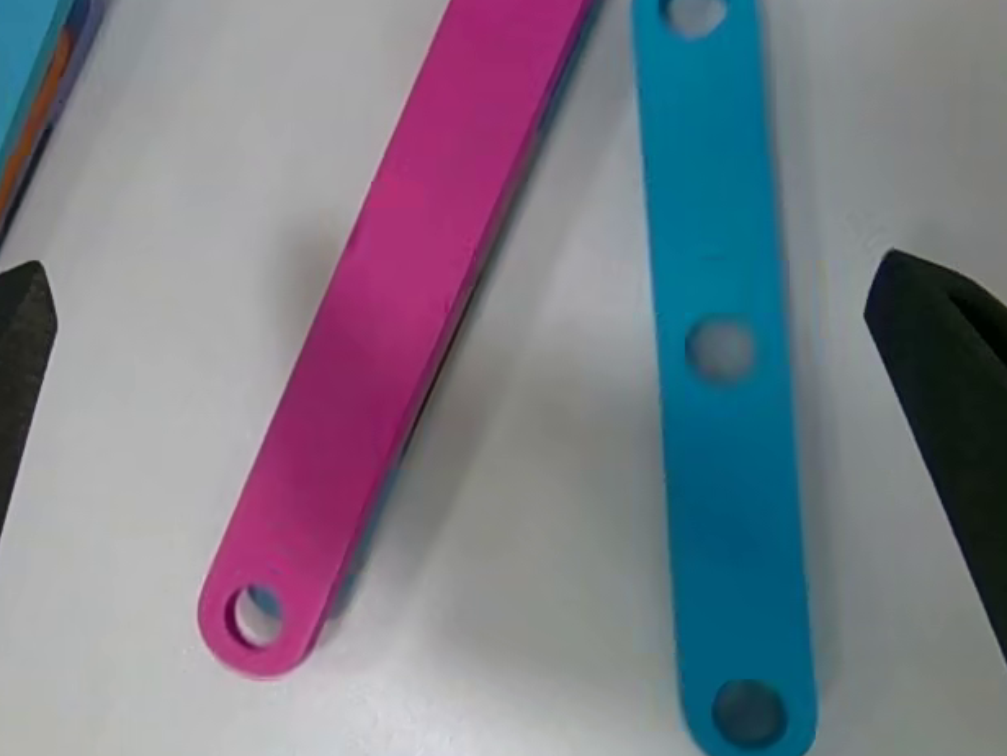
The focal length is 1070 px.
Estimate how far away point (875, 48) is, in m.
0.153
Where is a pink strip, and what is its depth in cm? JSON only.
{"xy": [406, 279], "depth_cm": 15.9}
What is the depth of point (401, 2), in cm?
17.5
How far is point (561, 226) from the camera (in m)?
0.164
